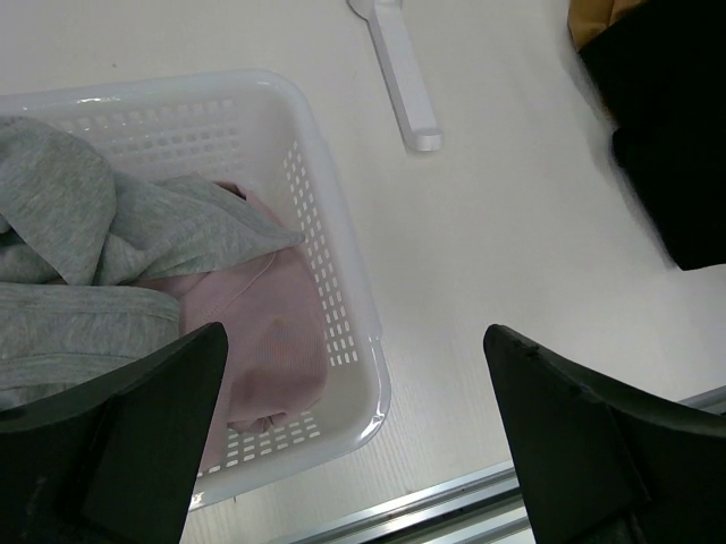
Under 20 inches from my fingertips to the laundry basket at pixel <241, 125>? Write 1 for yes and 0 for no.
1
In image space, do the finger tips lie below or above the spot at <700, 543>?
In the 2D image, the finger tips are above the spot at <700, 543>.
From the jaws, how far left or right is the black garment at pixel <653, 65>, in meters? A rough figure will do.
My estimate is 0.28 meters right.
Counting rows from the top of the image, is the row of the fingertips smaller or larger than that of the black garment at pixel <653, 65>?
The row number is larger for the fingertips.
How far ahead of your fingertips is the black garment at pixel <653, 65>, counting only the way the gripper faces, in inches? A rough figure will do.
The black garment at pixel <653, 65> is 14 inches ahead.
